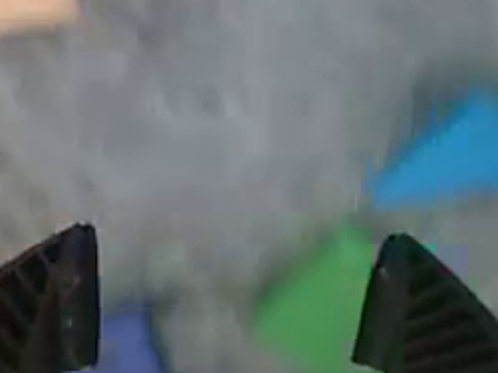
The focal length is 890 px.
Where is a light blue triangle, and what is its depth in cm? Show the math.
Position in the image: (479, 155)
Opposite edges: (472, 96), (478, 195)
Span in pixels = √((478 − 472)² + (195 − 96)²) = 99 px
Real span ≈ 2.3 cm
Distance = focal length × real span / span in pixels = 890 × 2.3 / 99 = 20.7 cm
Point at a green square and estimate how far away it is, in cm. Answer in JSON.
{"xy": [306, 316], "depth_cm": 21.7}
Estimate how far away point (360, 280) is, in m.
0.214
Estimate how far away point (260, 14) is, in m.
0.193
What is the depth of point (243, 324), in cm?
23.0
